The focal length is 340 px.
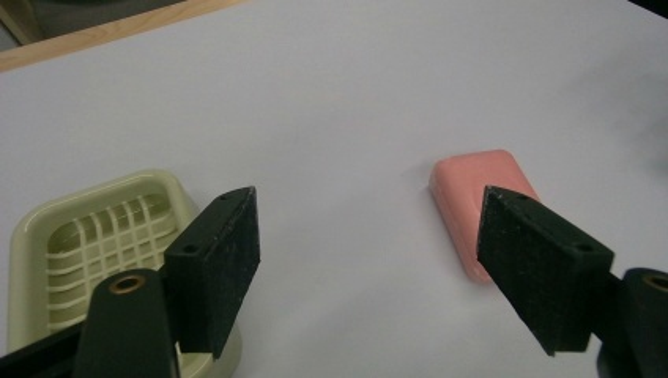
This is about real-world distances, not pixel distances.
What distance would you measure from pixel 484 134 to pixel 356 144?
99 mm

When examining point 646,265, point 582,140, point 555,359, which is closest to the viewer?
point 555,359

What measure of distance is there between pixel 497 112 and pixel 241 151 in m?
0.202

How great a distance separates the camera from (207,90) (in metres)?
0.281

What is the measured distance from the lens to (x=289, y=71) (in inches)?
11.64

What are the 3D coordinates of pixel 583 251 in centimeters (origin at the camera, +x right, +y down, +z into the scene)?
(4.9, 1.2, 6.7)

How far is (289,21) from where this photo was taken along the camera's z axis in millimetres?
337

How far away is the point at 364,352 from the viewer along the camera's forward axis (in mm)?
177

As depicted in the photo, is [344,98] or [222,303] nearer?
[222,303]

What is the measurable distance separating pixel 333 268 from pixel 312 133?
0.349 feet

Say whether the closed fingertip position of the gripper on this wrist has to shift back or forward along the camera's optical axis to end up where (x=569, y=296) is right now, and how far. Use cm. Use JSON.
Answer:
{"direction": "back", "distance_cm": 4.5}

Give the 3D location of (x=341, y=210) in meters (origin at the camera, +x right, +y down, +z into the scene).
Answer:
(0.004, 0.014, 0.223)

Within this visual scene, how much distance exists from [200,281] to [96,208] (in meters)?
0.166

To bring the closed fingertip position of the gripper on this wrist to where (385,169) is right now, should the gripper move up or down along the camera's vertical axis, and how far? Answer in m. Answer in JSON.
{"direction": "up", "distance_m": 0.022}

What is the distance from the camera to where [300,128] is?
0.853ft

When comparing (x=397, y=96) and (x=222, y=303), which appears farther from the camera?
(x=397, y=96)

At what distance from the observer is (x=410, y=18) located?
34.5 centimetres

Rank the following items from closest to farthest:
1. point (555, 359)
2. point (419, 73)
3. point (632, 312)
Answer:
1. point (632, 312)
2. point (555, 359)
3. point (419, 73)

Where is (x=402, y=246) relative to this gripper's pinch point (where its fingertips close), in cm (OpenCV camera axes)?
(3.2, 2.8, 9.6)

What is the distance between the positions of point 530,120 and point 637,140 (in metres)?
0.080

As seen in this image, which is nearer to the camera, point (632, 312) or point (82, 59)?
point (632, 312)

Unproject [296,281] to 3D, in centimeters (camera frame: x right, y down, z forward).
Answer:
(-2.1, 5.3, 19.7)

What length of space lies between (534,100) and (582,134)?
4.5cm

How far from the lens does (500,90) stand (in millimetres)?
288

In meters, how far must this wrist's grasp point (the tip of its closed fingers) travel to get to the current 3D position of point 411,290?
0.102

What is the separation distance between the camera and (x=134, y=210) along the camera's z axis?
0.655 feet

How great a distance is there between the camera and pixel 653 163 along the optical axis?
249 mm
